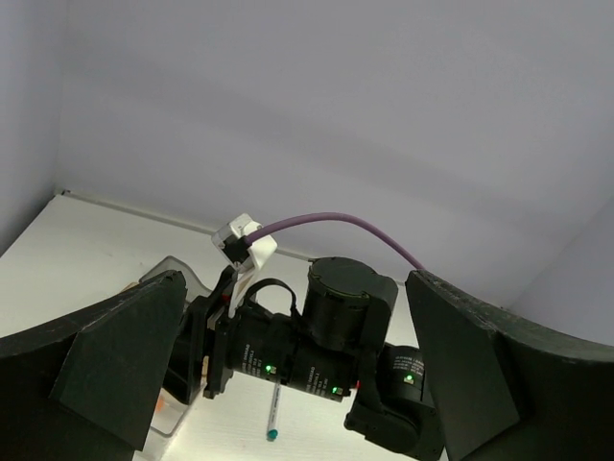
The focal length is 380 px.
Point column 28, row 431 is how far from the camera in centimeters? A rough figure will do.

7 cm

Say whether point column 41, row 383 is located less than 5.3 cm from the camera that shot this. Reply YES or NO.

NO

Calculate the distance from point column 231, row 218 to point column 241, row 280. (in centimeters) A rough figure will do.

54 cm

